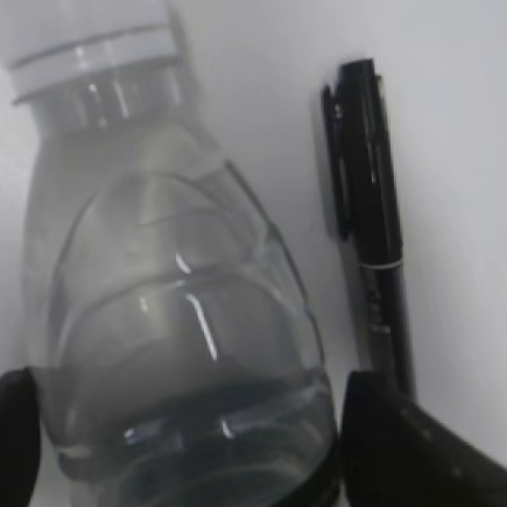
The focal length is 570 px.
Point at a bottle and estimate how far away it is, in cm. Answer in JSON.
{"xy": [176, 386], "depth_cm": 10.5}
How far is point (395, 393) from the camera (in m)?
0.106
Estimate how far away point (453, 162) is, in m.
0.146
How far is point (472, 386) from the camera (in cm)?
16.4
